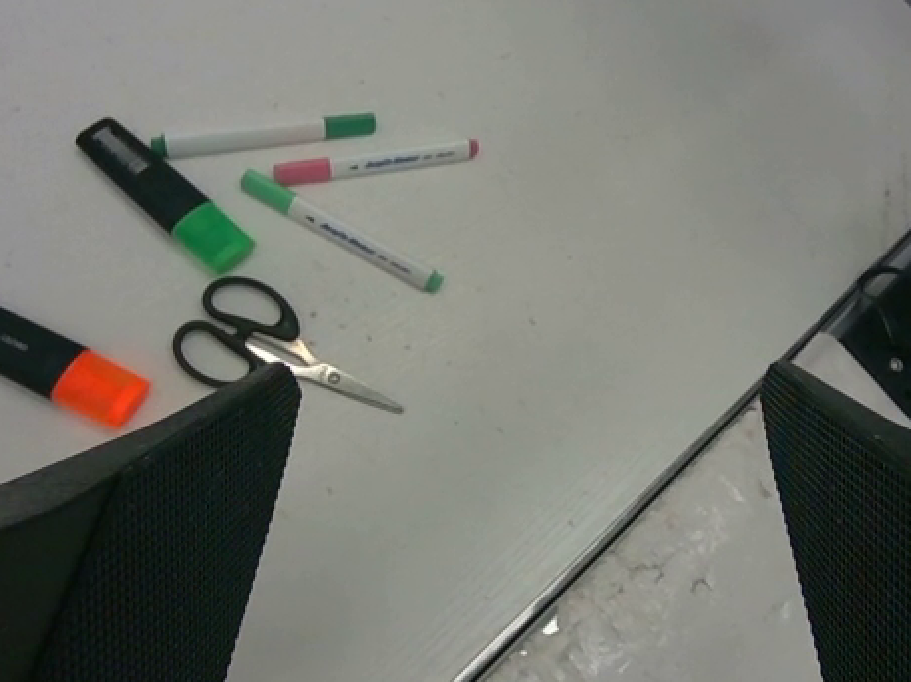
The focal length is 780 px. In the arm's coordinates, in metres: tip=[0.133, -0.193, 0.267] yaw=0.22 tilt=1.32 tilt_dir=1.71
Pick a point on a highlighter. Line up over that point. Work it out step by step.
Highlighter: at (40, 358)
Spot straight below the gripper: (370, 570)
Error right in the image ≈ -0.156 m
Error up in the image ≈ 0.081 m
Image right, in the arm's axes = (cos(yaw), sin(yaw)) = (cos(0.22), sin(0.22)) = (0.976, 0.218)
Image up, in the arm's axes = (-sin(yaw), cos(yaw)) = (-0.218, 0.976)
Move = error right × image right + error up × image up = -0.156 × (0.976, 0.218) + 0.081 × (-0.218, 0.976) = (-0.170, 0.045) m
Target = tip + move = (0.133, -0.193) + (-0.170, 0.045) = (-0.037, -0.148) m
Length of the move = √((-0.170)² + 0.045²) = 0.176 m
Already lined up (within 0.02 m)? 0.176 ≥ 0.02, so no
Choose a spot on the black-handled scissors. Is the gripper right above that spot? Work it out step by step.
Black-handled scissors: at (257, 342)
Spot straight below the gripper: (370, 570)
Error right in the image ≈ -0.067 m
Error up in the image ≈ 0.106 m
Image right, in the arm's axes = (cos(yaw), sin(yaw)) = (cos(0.22), sin(0.22)) = (0.976, 0.218)
Image up, in the arm's axes = (-sin(yaw), cos(yaw)) = (-0.218, 0.976)
Move = error right × image right + error up × image up = -0.067 × (0.976, 0.218) + 0.106 × (-0.218, 0.976) = (-0.089, 0.089) m
Target = tip + move = (0.133, -0.193) + (-0.089, 0.089) = (0.044, -0.104) m
Length of the move = √((-0.089)² + 0.089²) = 0.126 m
Lined up (within 0.02 m)? 0.126 ≥ 0.02, so no
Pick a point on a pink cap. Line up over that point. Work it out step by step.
Pink cap: at (309, 170)
Spot straight below the gripper: (370, 570)
Error right in the image ≈ -0.057 m
Error up in the image ≈ 0.208 m
Image right, in the arm's axes = (cos(yaw), sin(yaw)) = (cos(0.22), sin(0.22)) = (0.976, 0.218)
Image up, in the arm's axes = (-sin(yaw), cos(yaw)) = (-0.218, 0.976)
Move = error right × image right + error up × image up = -0.057 × (0.976, 0.218) + 0.208 × (-0.218, 0.976) = (-0.101, 0.191) m
Target = tip + move = (0.133, -0.193) + (-0.101, 0.191) = (0.032, -0.002) m
Length of the move = √((-0.101)² + 0.191²) = 0.216 m
Already lined up (within 0.02 m)? 0.216 ≥ 0.02, so no
